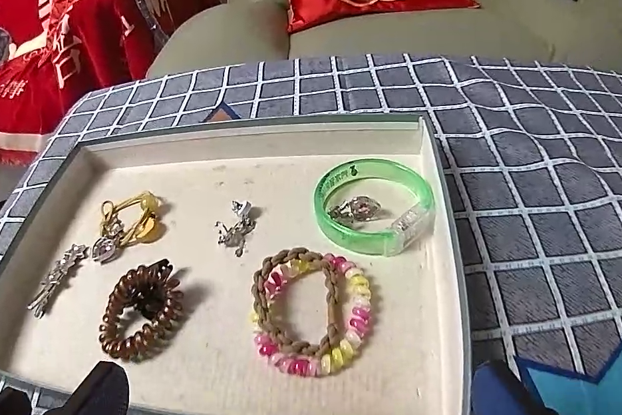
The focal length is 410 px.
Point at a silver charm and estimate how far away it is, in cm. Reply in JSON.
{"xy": [237, 228], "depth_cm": 25.5}
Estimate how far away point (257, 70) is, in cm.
41.4
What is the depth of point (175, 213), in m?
0.280
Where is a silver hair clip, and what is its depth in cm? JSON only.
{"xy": [52, 283], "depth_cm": 24.7}
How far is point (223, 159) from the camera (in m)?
0.313
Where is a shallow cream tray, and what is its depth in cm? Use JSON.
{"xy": [442, 210], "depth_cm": 22.3}
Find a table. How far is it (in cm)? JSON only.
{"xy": [609, 220], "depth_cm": 22.5}
